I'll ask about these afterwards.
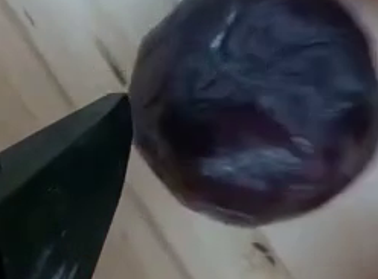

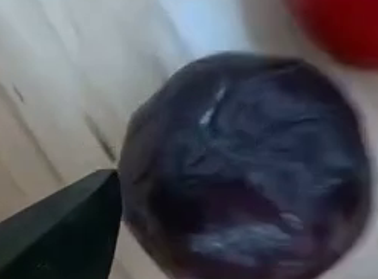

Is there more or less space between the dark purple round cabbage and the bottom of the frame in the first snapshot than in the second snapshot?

more

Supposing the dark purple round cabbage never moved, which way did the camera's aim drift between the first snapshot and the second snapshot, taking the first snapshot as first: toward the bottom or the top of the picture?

the top

